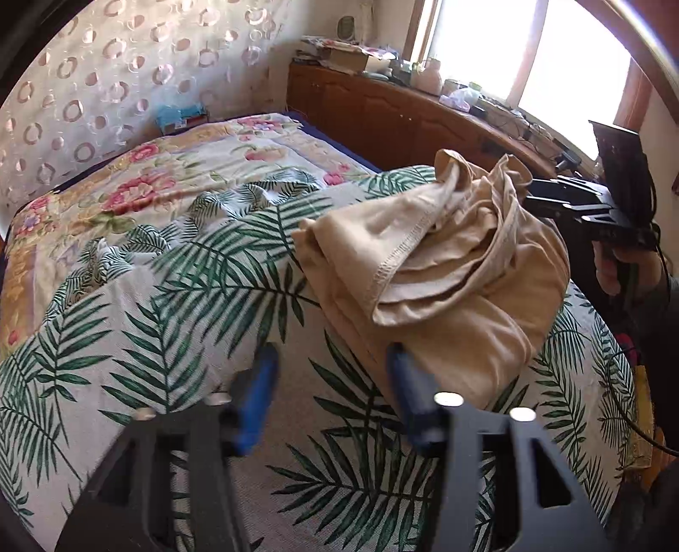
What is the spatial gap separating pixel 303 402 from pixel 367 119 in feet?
5.105

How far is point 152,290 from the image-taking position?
0.140 m

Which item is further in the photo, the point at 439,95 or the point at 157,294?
the point at 439,95

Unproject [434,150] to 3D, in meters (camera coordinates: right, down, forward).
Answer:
(0.500, -0.661, 1.100)

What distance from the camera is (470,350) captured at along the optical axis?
12.1 centimetres

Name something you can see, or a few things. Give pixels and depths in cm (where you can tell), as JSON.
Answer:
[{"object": "cluttered wooden cabinet", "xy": [382, 115], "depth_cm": 120.4}, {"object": "beige garment", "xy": [446, 263]}, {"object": "palm-leaf sheet", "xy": [178, 323], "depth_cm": 13.1}, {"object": "window", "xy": [552, 55]}]

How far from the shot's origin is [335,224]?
0.481 ft

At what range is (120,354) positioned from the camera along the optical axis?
0.111 meters

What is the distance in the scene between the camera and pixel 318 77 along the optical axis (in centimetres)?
134.7

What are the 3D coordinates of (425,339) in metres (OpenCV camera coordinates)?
(0.047, 0.028, 0.127)

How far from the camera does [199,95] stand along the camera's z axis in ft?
3.947

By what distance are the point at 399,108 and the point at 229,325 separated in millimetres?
1415

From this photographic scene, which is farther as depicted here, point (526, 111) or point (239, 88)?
point (239, 88)

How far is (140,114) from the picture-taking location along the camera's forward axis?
1.022 m

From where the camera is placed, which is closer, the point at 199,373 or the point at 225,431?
the point at 225,431

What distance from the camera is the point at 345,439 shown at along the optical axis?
112 mm

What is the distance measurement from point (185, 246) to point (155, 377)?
3.75 inches

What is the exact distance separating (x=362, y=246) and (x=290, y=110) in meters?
2.068
